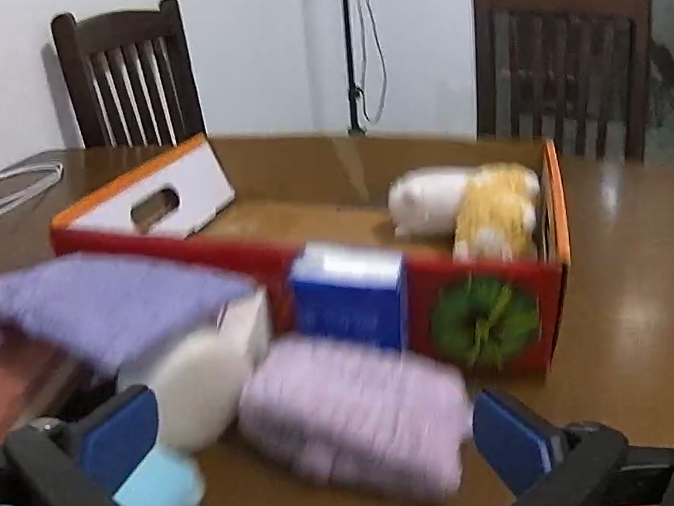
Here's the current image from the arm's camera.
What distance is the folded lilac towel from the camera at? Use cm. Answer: ~23.5 centimeters
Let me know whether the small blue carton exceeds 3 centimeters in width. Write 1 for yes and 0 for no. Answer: 1
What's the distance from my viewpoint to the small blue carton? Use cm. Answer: ~26.3 centimeters
